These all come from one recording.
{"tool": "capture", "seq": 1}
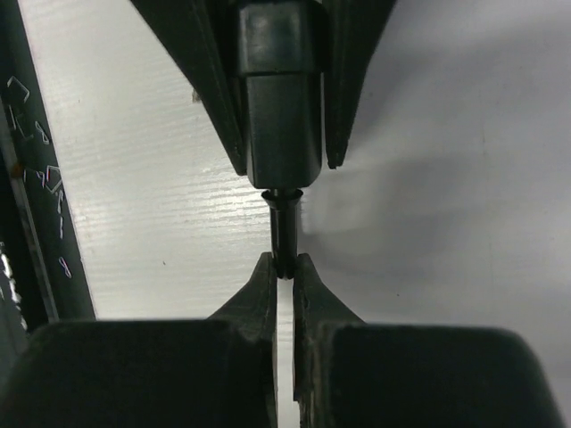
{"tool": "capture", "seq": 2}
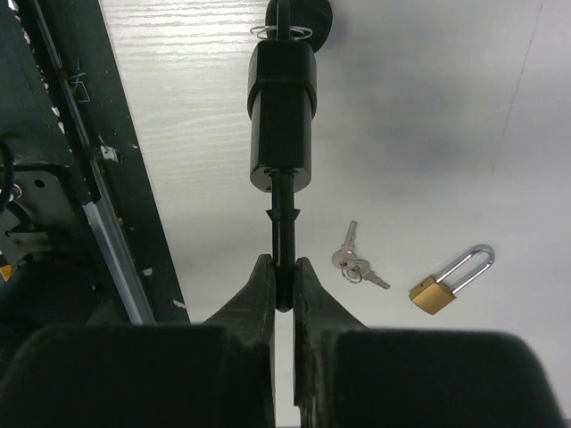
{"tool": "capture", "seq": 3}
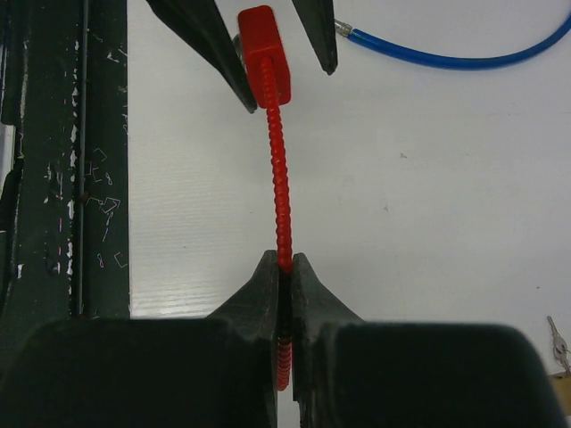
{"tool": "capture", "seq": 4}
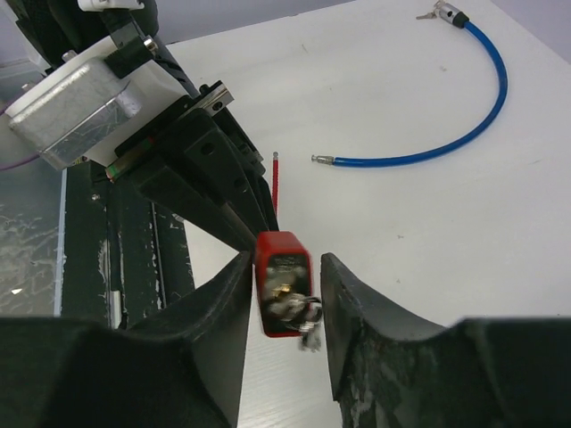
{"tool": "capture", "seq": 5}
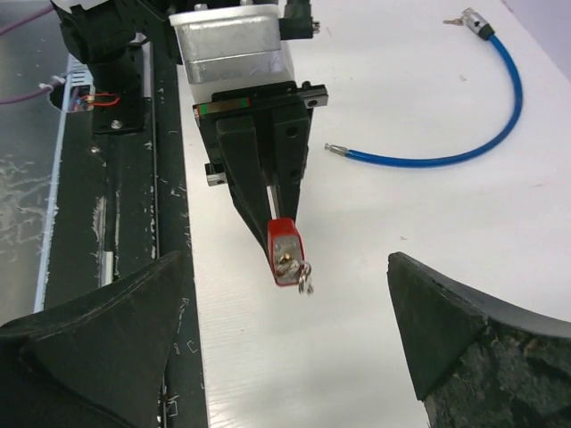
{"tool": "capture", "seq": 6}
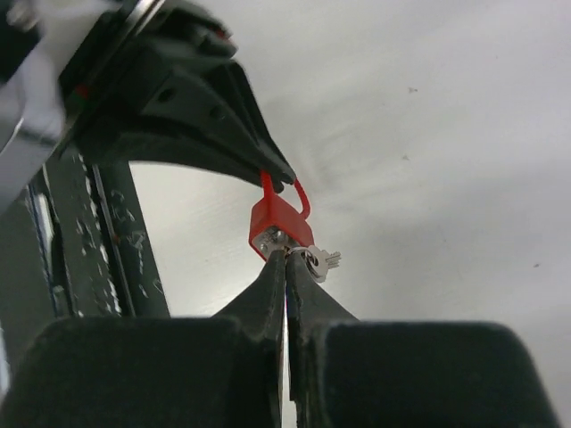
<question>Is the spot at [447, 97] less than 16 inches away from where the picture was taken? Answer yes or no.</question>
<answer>Yes</answer>
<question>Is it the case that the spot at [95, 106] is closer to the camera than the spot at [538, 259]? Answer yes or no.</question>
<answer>Yes</answer>
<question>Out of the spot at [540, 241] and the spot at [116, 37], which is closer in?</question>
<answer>spot at [116, 37]</answer>
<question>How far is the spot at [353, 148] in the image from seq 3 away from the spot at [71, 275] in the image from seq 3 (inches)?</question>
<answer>10.9</answer>
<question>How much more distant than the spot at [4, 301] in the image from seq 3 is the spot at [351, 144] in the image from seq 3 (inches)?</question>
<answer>3.3</answer>
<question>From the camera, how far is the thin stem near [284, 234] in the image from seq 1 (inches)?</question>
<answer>4.9</answer>
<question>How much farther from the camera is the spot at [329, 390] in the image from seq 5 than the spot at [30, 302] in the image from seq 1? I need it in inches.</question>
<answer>6.5</answer>
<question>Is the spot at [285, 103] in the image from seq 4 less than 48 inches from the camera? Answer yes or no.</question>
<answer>Yes</answer>
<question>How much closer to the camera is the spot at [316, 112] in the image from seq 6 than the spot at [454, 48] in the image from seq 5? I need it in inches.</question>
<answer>13.8</answer>
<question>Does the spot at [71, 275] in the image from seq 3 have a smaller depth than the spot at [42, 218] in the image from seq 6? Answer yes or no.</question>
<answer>Yes</answer>
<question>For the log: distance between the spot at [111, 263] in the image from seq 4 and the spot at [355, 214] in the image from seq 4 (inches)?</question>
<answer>12.9</answer>
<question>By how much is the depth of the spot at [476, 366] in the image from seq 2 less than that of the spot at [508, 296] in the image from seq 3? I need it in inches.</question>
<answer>12.1</answer>
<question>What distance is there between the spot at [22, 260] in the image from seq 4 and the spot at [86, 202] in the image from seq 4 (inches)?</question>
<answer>4.3</answer>
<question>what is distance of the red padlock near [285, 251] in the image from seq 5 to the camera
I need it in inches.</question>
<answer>7.8</answer>
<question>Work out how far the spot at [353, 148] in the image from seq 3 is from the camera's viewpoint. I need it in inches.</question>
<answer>13.8</answer>
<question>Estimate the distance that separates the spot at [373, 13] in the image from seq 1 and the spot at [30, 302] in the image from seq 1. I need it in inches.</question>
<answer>8.8</answer>
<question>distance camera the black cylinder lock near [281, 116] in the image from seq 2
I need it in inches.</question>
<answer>4.9</answer>
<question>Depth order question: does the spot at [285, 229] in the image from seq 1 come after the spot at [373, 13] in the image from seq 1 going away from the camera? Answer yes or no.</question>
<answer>Yes</answer>
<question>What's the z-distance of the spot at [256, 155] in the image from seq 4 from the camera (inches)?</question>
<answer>9.6</answer>
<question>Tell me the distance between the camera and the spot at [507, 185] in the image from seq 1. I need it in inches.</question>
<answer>5.4</answer>
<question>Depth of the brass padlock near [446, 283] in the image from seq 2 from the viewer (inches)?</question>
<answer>11.5</answer>
